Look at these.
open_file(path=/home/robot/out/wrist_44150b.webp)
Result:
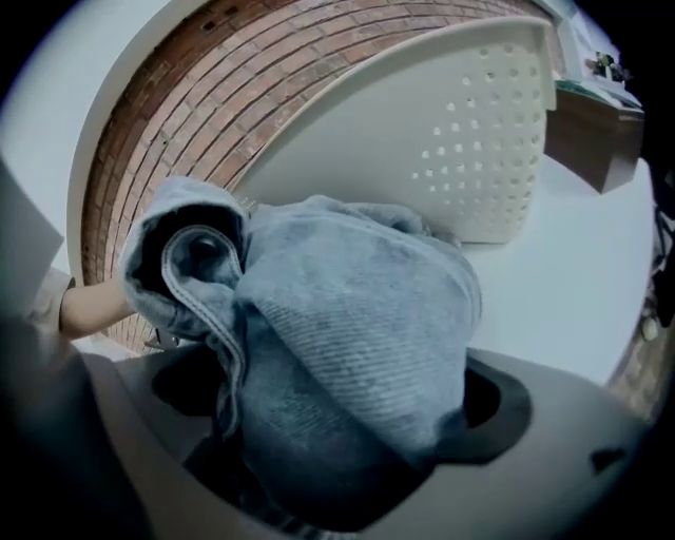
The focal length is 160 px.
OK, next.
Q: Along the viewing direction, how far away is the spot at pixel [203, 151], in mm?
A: Close to 321 millimeters.
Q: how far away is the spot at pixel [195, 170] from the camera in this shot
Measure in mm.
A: That's 345 millimeters.
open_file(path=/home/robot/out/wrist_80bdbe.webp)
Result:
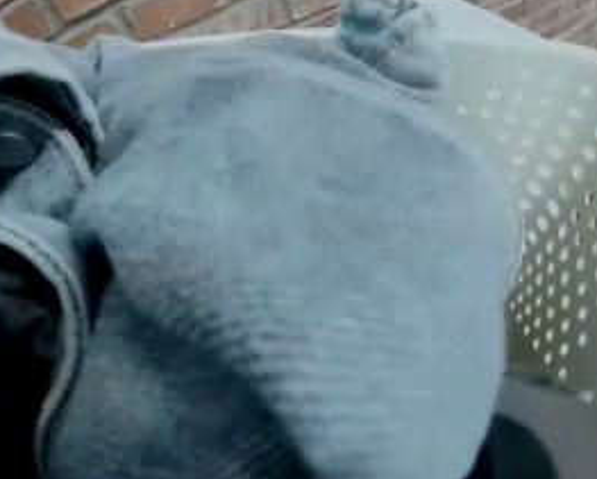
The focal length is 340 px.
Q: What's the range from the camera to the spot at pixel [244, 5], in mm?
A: It's 333 millimeters away.
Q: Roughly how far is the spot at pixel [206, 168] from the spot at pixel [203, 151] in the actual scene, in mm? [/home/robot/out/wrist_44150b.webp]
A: That's roughly 52 millimeters.
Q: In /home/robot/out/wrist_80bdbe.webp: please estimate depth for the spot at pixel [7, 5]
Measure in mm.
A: The spot at pixel [7, 5] sits about 201 millimeters away.
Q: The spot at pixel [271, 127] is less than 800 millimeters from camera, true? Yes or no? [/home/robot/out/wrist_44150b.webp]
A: yes
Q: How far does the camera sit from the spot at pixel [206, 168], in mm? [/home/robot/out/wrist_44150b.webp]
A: 354 millimeters, roughly.
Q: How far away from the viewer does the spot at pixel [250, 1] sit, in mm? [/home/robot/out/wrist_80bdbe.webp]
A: 333 millimeters, roughly.
